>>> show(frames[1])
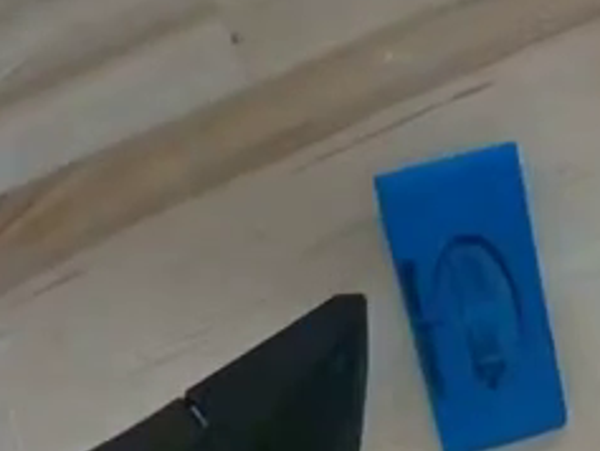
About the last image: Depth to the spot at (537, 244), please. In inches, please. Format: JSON {"estimate_in": 4.5}
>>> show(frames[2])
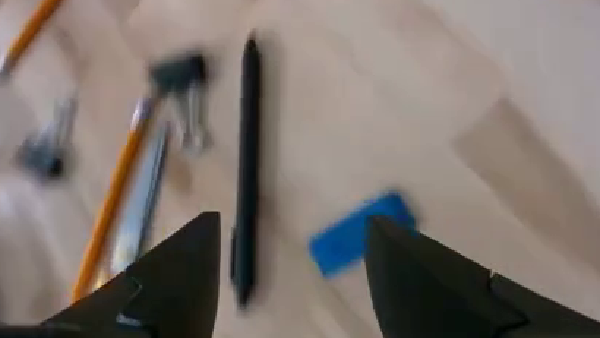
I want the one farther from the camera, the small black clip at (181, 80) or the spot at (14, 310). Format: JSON {"estimate": "spot at (14, 310)"}
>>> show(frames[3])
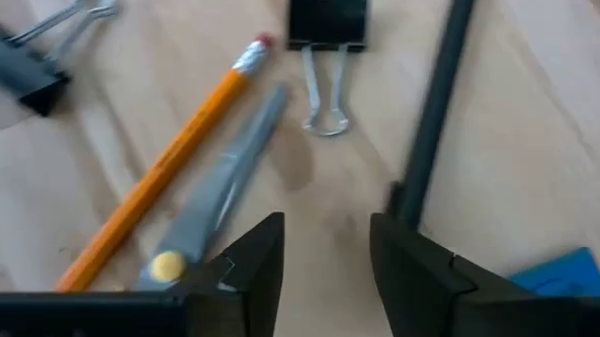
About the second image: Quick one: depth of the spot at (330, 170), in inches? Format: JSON {"estimate_in": 9.3}
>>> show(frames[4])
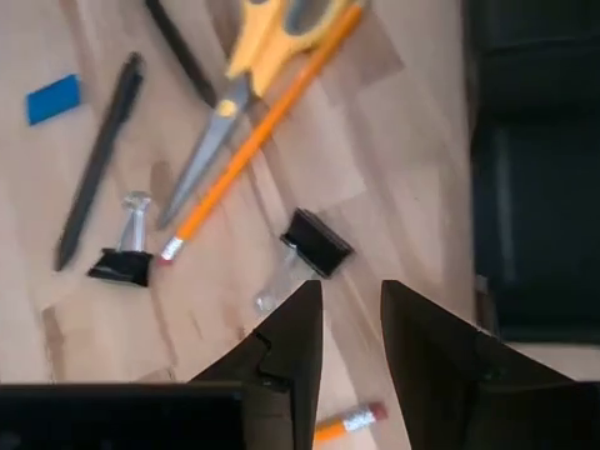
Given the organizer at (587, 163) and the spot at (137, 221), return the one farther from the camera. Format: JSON {"estimate": "spot at (137, 221)"}
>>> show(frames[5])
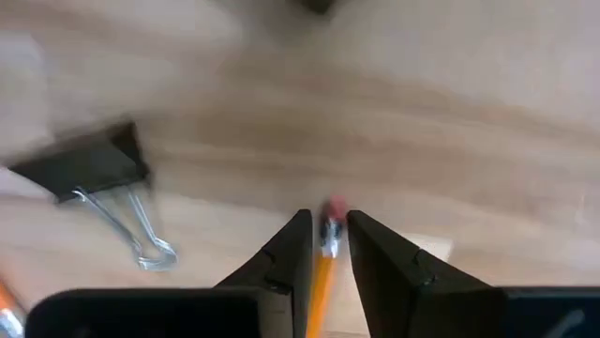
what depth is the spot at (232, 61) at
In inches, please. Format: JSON {"estimate_in": 3.3}
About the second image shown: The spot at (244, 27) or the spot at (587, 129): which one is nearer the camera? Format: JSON {"estimate": "spot at (587, 129)"}
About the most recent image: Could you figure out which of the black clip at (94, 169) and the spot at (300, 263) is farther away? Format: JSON {"estimate": "black clip at (94, 169)"}
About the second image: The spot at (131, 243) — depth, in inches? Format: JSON {"estimate_in": 10.8}
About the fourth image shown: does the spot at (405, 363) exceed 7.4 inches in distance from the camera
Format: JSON {"estimate": false}
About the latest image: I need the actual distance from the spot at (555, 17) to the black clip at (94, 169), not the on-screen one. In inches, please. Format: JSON {"estimate_in": 5.4}
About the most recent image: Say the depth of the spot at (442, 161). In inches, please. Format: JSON {"estimate_in": 3.9}
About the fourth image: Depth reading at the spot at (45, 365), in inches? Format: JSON {"estimate_in": 9.9}
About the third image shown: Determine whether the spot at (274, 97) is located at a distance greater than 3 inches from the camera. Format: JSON {"estimate": true}
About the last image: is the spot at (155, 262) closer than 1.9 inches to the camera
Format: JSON {"estimate": false}
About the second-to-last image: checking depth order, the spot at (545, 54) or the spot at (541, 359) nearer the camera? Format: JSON {"estimate": "spot at (545, 54)"}
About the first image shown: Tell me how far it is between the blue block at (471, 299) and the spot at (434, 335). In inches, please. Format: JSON {"estimate_in": 0.3}
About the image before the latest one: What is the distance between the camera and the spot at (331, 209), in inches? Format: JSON {"estimate_in": 8.0}
